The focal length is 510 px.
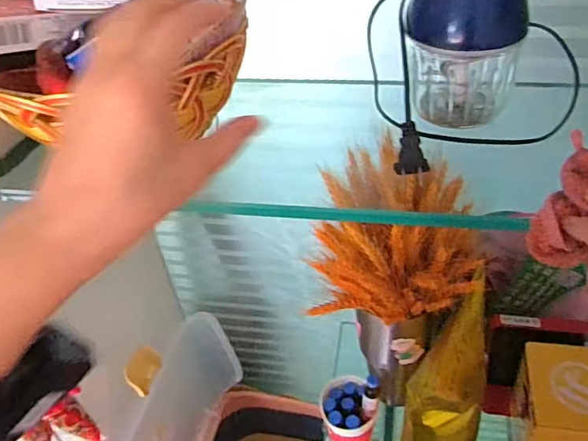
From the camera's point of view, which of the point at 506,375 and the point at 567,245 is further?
the point at 506,375

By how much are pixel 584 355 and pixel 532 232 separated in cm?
26.6

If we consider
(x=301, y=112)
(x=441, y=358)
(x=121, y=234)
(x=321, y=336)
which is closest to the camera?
(x=121, y=234)

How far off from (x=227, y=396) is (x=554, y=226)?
70.6 cm

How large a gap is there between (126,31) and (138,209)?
0.087 m

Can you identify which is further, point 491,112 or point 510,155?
point 510,155

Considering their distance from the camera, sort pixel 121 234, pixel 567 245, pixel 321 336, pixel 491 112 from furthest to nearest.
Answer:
pixel 321 336 > pixel 491 112 > pixel 567 245 > pixel 121 234

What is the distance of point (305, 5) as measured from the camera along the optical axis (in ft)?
1.606

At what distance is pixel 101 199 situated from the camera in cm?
23.7

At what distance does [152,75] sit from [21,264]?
0.326 feet

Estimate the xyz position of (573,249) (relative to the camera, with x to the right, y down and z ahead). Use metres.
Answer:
(0.184, 0.019, 0.325)

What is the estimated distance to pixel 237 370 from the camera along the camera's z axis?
88.6cm

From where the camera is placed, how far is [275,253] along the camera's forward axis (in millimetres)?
786

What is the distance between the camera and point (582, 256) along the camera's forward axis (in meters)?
0.328

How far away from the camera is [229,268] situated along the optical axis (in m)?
0.828

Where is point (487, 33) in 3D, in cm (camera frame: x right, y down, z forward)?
(15.5, -14.9, 38.7)

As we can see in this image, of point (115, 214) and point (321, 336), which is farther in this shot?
point (321, 336)

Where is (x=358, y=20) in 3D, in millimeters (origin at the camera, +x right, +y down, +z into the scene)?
(63, -196, 483)

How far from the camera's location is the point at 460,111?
1.425 ft

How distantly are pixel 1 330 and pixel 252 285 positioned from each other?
2.024 ft

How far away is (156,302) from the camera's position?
77.1 cm

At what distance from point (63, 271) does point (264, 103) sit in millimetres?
338

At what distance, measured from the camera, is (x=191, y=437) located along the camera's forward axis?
2.902ft
